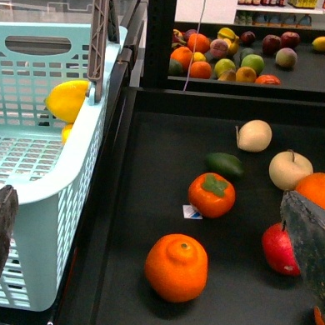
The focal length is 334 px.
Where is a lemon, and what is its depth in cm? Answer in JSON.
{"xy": [68, 100], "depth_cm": 47.8}
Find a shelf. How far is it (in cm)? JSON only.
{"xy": [137, 168], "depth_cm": 73.9}
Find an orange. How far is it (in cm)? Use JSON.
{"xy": [176, 266], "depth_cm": 44.4}
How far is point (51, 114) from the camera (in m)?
0.552
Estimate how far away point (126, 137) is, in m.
0.721
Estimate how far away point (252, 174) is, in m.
0.723
